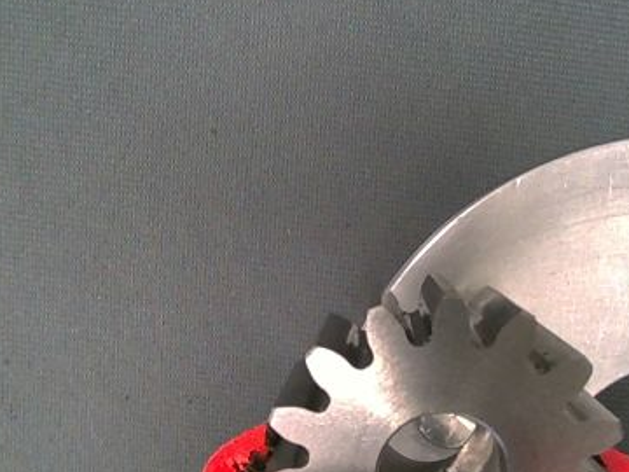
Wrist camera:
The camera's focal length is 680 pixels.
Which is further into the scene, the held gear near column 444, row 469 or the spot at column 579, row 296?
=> For the held gear near column 444, row 469 versus the spot at column 579, row 296, the deeper object is the spot at column 579, row 296.
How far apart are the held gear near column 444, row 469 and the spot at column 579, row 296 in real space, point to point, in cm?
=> The real-world distance between the held gear near column 444, row 469 and the spot at column 579, row 296 is approximately 4.6 centimetres.
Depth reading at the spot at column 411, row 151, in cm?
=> The spot at column 411, row 151 sits 13.0 centimetres from the camera.
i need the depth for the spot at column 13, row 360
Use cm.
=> The distance between the camera and the spot at column 13, row 360 comes out to 13.3 centimetres.
